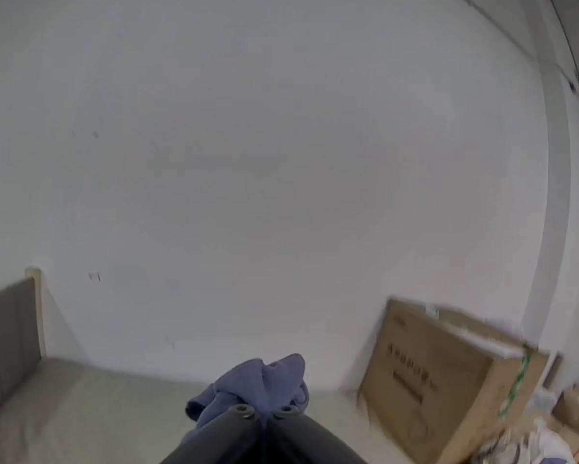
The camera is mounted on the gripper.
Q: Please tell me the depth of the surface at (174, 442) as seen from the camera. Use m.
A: The surface at (174, 442) sits about 0.610 m away.
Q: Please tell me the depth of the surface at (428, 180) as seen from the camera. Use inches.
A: Approximately 46.7 in.
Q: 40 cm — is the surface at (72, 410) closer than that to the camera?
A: no
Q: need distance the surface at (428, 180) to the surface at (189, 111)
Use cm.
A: My estimate is 105.7 cm.
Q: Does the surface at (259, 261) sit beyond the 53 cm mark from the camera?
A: yes
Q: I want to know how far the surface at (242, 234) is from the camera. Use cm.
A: Roughly 100.5 cm.
